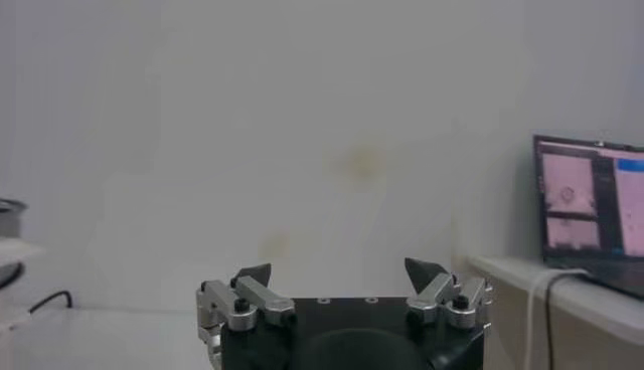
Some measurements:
Give me the difference in range between the point at (508, 325) and the point at (198, 353), the first being farther.
A) 0.320 m
B) 0.197 m
Answer:
B)
What distance is the point at (287, 173) from the camera at?
A) 0.297 m
B) 0.651 m
C) 1.427 m
Answer:
B)
The point at (617, 240) is how far from the camera?
A) 1.430 m
B) 0.652 m
C) 0.297 m
D) 0.135 m
Answer:
B)
what is distance between the point at (198, 353) and the point at (588, 68)
A) 2.761 m
B) 0.943 m
C) 1.349 m
D) 1.930 m
Answer:
B)
Give me the depth of the point at (361, 107).
A) 0.664 m
B) 0.418 m
C) 0.166 m
D) 0.264 m
Answer:
A)
what depth is the point at (118, 244) at
A) 0.622 m
B) 0.884 m
Answer:
A)
How far from the camera would you say the point at (588, 68) is?
A) 0.282 m
B) 0.450 m
C) 0.719 m
Answer:
C)
